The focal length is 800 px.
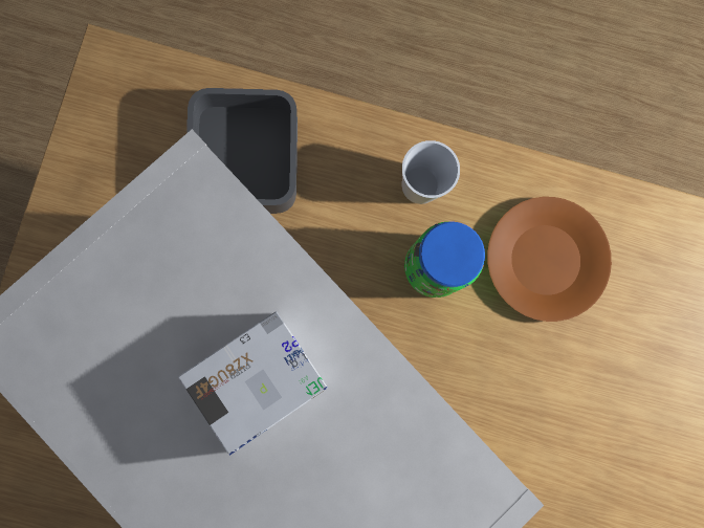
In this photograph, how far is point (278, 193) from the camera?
1.107m

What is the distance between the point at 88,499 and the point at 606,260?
768 mm

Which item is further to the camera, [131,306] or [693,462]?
[693,462]

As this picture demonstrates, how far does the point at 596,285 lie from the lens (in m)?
1.102

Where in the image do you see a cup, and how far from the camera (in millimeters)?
[429,172], 1122 millimeters

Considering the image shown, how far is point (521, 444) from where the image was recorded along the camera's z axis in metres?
1.087

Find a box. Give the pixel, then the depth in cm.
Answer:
(253,382), 59.2 cm

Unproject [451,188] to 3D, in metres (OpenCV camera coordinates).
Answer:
(0.127, -0.098, 1.024)

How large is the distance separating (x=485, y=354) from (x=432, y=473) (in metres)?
0.498

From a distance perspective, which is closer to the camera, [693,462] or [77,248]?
[77,248]

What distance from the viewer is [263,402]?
591mm

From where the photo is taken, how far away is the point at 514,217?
1108 millimetres

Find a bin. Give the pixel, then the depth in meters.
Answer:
(251,138), 1.115 meters

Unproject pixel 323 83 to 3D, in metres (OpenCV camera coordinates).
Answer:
(-0.075, -0.474, 2.089)

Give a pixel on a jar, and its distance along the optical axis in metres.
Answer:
(444, 259), 0.972 metres

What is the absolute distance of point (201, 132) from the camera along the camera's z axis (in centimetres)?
111.2

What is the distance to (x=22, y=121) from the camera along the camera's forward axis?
2.034 m

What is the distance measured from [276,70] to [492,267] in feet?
3.880

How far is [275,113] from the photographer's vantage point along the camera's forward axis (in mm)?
1121

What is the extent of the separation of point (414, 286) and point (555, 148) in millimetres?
1163

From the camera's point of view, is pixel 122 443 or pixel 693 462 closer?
pixel 122 443
